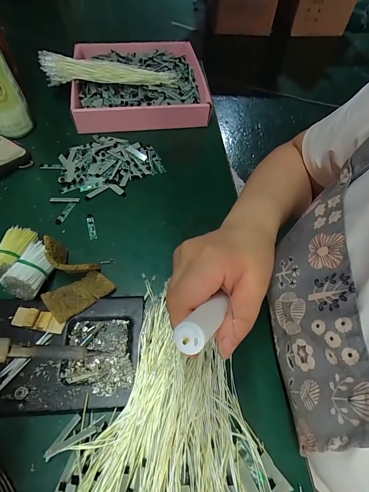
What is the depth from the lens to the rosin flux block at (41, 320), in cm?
27.2
